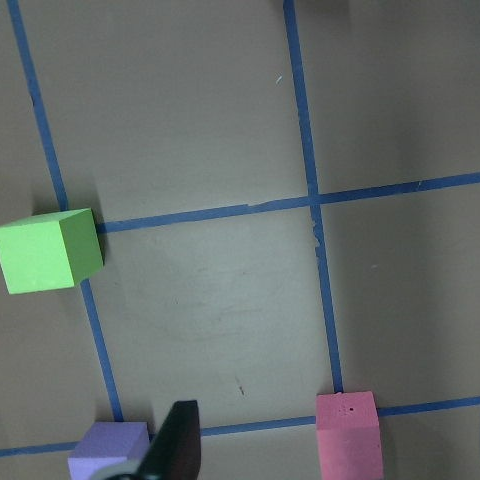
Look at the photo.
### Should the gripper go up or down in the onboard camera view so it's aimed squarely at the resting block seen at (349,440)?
It's down.

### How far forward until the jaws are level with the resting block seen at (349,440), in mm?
It's 266 mm.

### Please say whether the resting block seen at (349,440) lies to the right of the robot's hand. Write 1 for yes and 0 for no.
1

